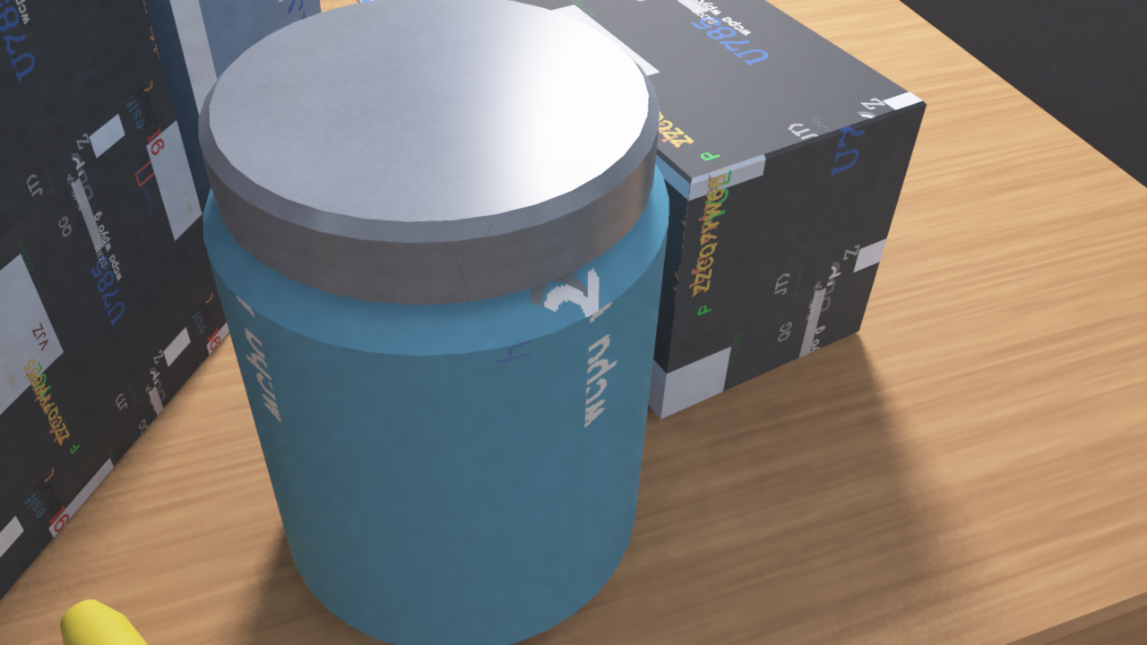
The estimated distance from pixel (568, 5) to the jar at (442, 305) is 6 inches.
In this photo, of the jar at (442, 305) and pixel (551, 34), the one closer to the camera is the jar at (442, 305).
The distance between the camera and pixel (1032, 284) comes out to 12 inches.
Pixel (275, 211) appears at a camera distance of 5 inches.
A straight line from pixel (86, 277) to pixel (1032, 284) would be 10 inches long.
From where the picture was taken, pixel (568, 5) is about 10 inches away.
From the camera's viewpoint, the farther of pixel (745, 180) and pixel (1077, 104) is pixel (1077, 104).
